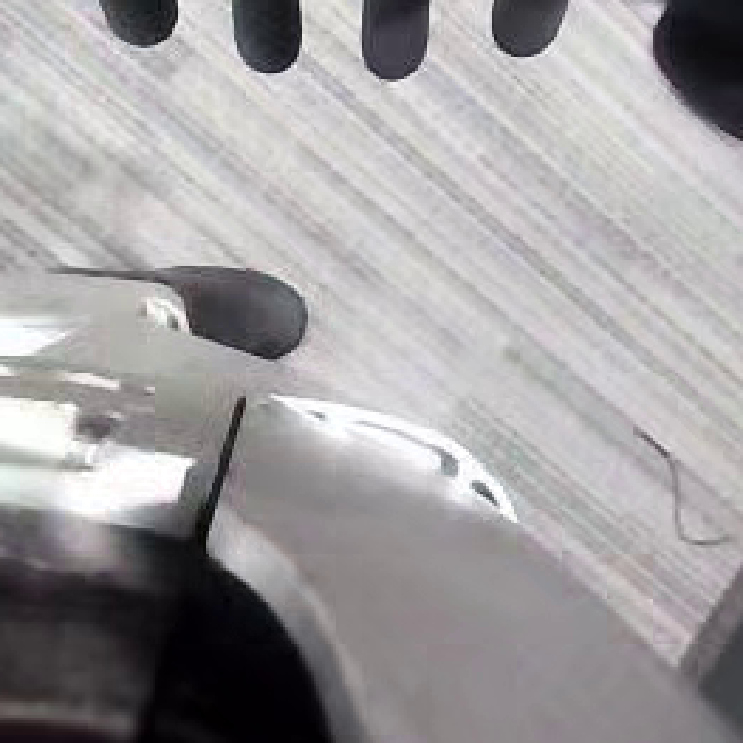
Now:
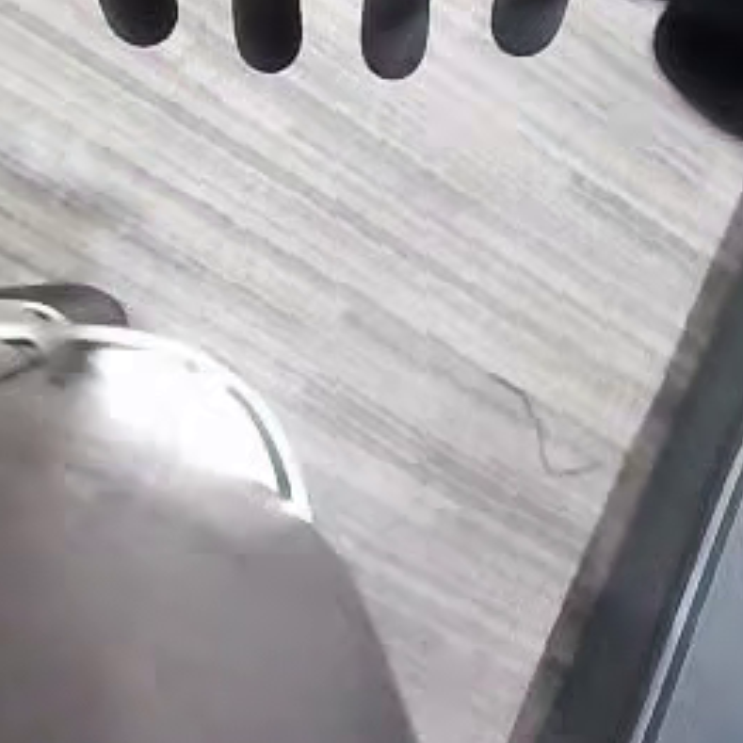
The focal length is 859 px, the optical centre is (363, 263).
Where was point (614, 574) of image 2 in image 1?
[734, 642]
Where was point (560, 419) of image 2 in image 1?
[701, 488]
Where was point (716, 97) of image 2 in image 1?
on the gripper
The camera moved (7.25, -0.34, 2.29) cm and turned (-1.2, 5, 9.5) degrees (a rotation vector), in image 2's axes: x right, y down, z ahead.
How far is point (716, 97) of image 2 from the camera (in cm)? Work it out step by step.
Match in image 1: it moves with the camera, so can't triangulate
Depth by eye ≈ 7.1 cm
